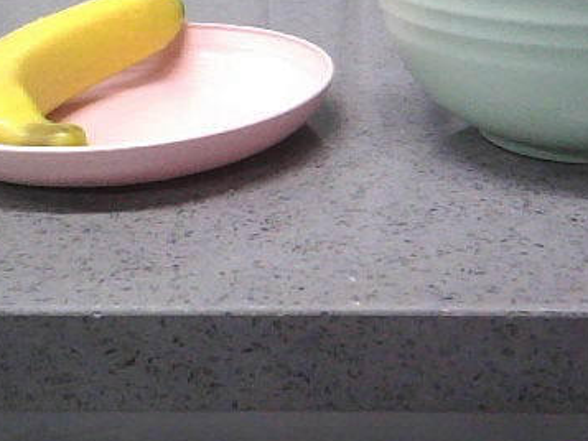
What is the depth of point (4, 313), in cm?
25.3
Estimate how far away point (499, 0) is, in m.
0.287
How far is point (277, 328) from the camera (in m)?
0.252
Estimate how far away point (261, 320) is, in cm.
25.3
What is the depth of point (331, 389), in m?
0.261
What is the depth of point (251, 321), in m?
0.253
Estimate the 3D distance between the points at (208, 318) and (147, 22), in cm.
23.3
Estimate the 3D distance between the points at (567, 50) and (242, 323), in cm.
14.5
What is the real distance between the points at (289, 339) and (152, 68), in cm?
26.2
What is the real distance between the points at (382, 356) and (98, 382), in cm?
9.2
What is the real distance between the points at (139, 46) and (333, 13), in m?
0.448
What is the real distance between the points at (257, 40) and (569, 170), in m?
0.202
